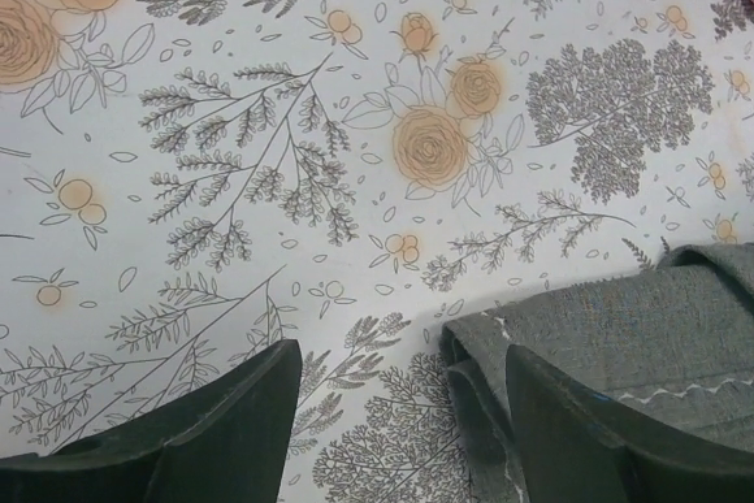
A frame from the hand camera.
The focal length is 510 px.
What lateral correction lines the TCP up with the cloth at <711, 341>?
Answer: 16.9 centimetres to the right, roughly.
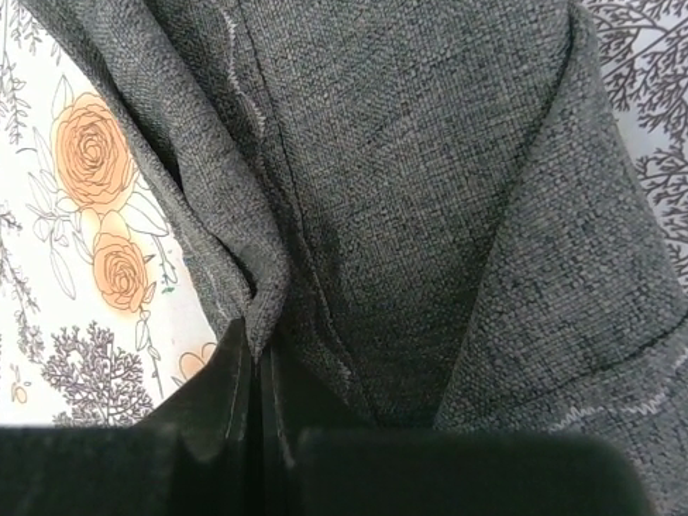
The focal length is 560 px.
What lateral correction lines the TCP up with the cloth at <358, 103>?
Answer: 2.2 centimetres to the right, roughly.
